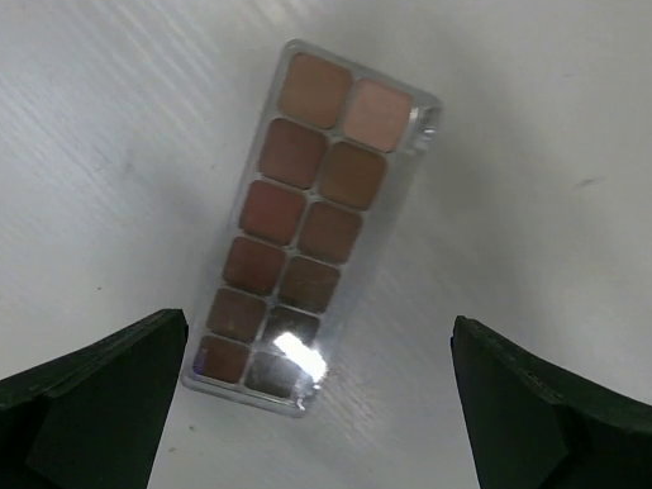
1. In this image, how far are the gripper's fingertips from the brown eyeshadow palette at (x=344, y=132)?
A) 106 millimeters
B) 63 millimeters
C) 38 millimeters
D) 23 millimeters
B
